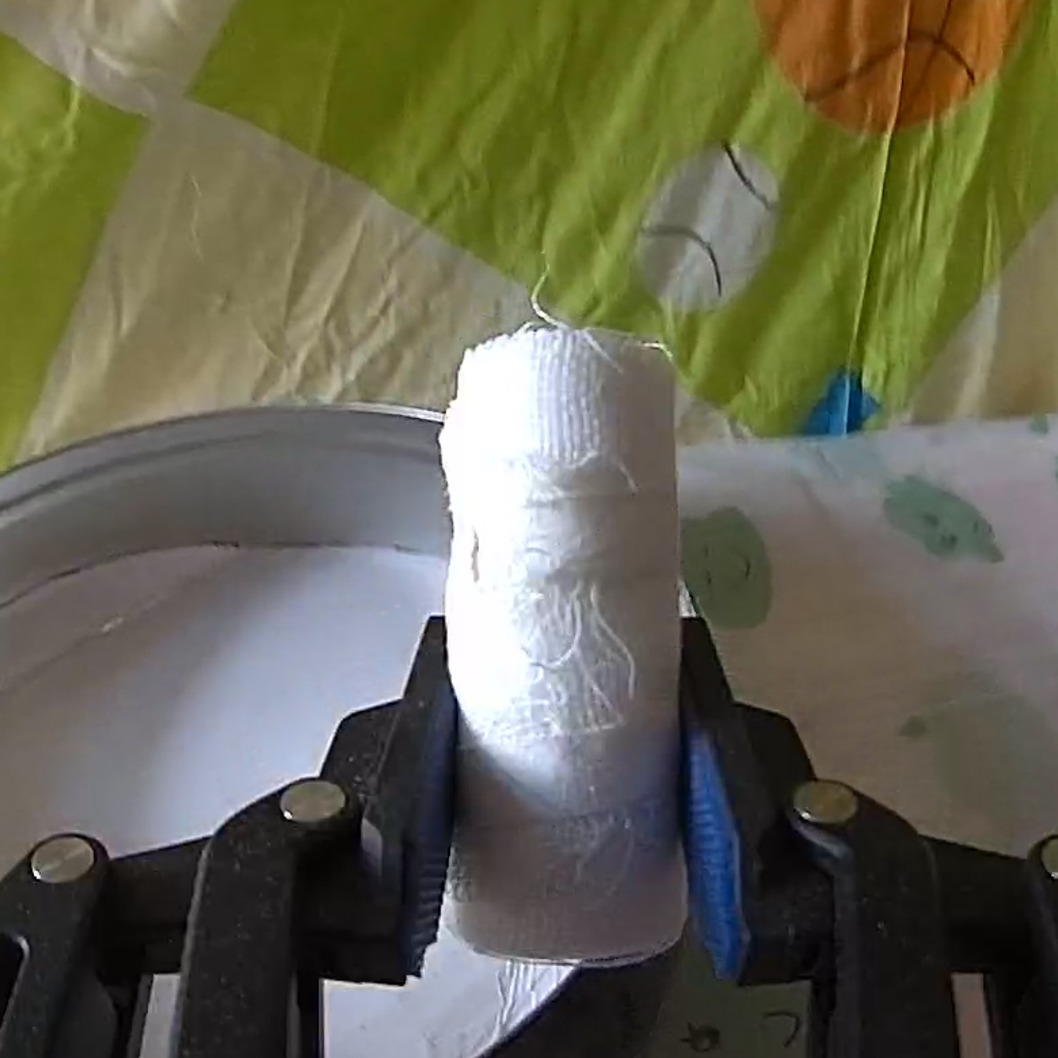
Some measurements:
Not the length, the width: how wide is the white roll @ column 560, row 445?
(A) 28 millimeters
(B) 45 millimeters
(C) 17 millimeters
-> A
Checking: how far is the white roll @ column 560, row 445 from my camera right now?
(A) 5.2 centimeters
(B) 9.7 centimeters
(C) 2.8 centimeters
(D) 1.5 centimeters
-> B
